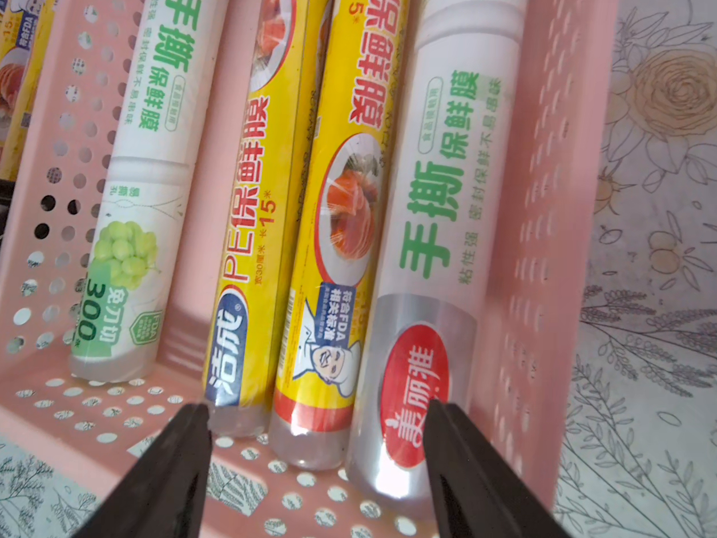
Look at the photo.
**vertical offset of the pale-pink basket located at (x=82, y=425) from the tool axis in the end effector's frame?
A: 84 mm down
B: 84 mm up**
A

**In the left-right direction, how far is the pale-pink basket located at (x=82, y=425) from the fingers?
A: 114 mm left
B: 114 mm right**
A

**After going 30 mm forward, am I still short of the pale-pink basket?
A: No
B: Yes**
B

